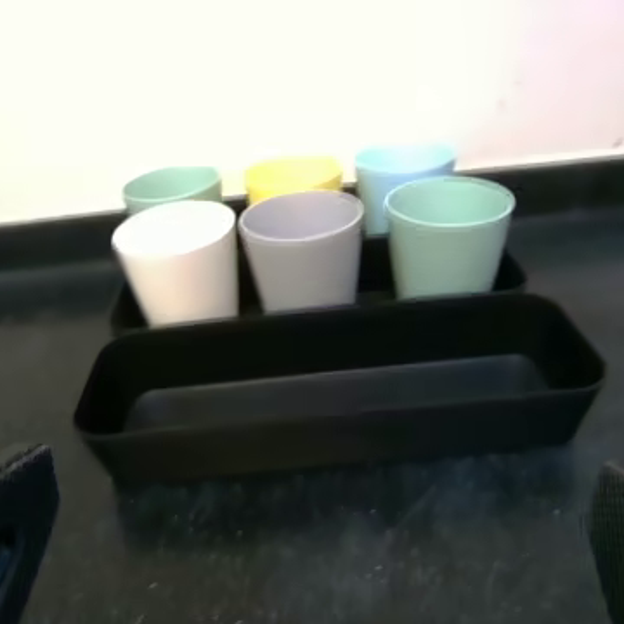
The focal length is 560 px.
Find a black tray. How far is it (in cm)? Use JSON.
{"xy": [461, 375], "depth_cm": 32.8}
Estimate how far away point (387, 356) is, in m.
0.335
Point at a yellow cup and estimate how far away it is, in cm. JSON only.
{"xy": [292, 170], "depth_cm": 42.1}
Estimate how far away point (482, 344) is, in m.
0.328
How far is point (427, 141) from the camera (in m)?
0.432
